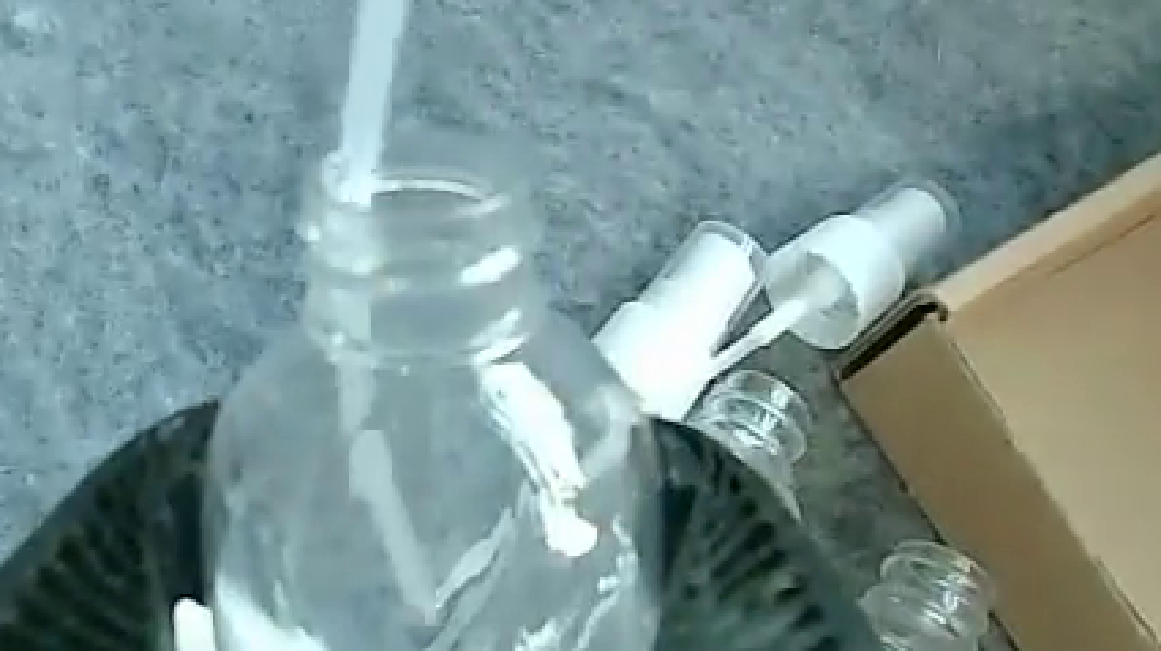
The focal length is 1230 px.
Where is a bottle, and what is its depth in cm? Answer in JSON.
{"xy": [431, 540], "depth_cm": 10.7}
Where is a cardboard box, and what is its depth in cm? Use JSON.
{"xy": [1086, 404], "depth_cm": 25.5}
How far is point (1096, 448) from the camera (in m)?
0.251
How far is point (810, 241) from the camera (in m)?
0.242
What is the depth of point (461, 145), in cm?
26.2
